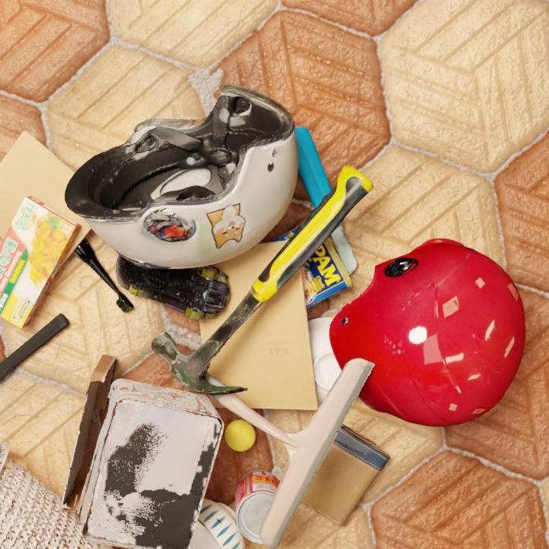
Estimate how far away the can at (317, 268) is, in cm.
88.9
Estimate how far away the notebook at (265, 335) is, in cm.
88.4
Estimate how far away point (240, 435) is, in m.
0.89
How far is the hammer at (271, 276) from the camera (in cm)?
82.0
